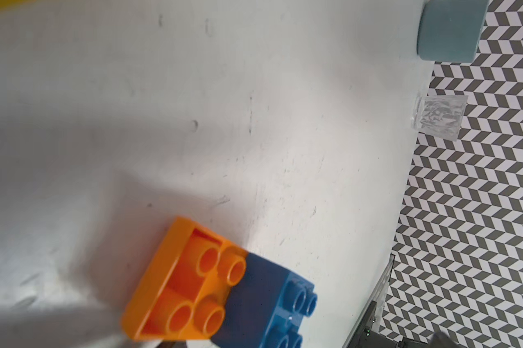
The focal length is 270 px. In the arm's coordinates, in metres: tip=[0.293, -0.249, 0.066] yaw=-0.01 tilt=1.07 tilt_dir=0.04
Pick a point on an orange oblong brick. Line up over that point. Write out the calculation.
Orange oblong brick: at (175, 309)
Going straight down, the gripper lands at: (257, 319)
Offset right in the image ≈ -0.022 m
Offset up in the image ≈ 0.019 m
Image right, in the arm's axes = (cos(yaw), sin(yaw)) = (cos(-0.01), sin(-0.01)) = (1.000, -0.010)
Image up, in the arm's axes = (-sin(yaw), cos(yaw)) = (0.010, 1.000)
Move = offset right × image right + offset up × image up = -0.022 × (1.000, -0.010) + 0.019 × (0.010, 1.000) = (-0.022, 0.019) m
Target = tip + move = (0.293, -0.249) + (-0.022, 0.019) = (0.271, -0.230) m
Distance to move = √((-0.022)² + 0.019²) = 0.029 m
Already lined up (within 0.02 m)? 0.029 ≥ 0.02, so no
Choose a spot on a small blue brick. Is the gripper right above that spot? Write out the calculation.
Small blue brick: at (273, 299)
Going straight down, the gripper lands at: (257, 319)
Offset right in the image ≈ 0.007 m
Offset up in the image ≈ 0.005 m
Image right, in the arm's axes = (cos(yaw), sin(yaw)) = (cos(-0.01), sin(-0.01)) = (1.000, -0.010)
Image up, in the arm's axes = (-sin(yaw), cos(yaw)) = (0.010, 1.000)
Move = offset right × image right + offset up × image up = 0.007 × (1.000, -0.010) + 0.005 × (0.010, 1.000) = (0.007, 0.005) m
Target = tip + move = (0.293, -0.249) + (0.007, 0.005) = (0.300, -0.244) m
Distance to move = √(0.007² + 0.005²) = 0.009 m
Lined up (within 0.02 m)? 0.009 < 0.02, so yes
